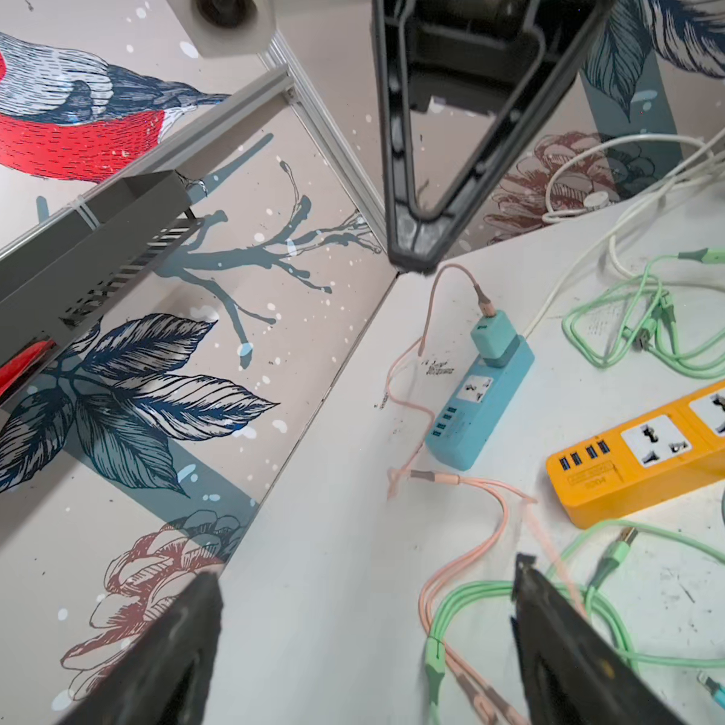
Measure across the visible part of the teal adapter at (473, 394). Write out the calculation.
True span ~ 15.6 cm
Edge pixels: (436, 458), (513, 327)
Apparent span = sqrt((513 - 436)**2 + (458 - 327)**2) = 152 px
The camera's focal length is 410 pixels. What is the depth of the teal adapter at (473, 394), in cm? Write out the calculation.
Depth = focal length * true span / apparent span = 410 * 15.6 / 152 = 42.1 cm
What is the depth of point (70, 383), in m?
0.501
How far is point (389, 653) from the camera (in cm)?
34.0
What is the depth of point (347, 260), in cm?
84.0
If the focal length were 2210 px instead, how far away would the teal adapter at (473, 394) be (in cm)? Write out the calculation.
Depth = focal length * true span / apparent span = 2210 * 15.6 / 152 = 226.8 cm
